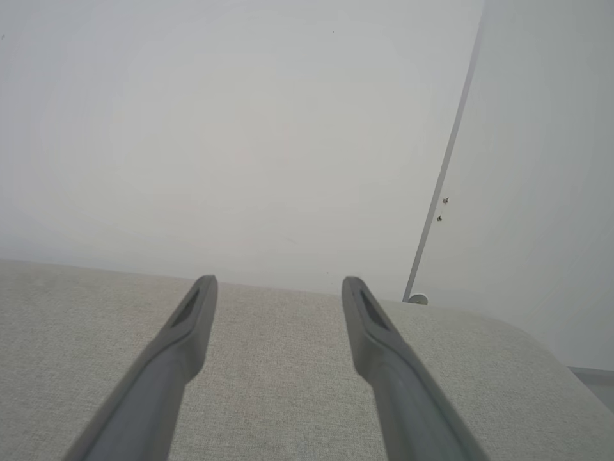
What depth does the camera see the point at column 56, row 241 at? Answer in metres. 0.590 metres
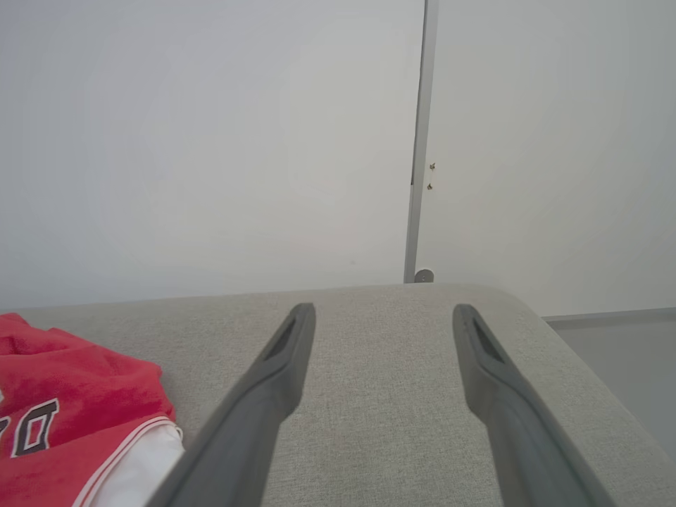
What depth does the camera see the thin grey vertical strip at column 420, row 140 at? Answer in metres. 0.558 metres
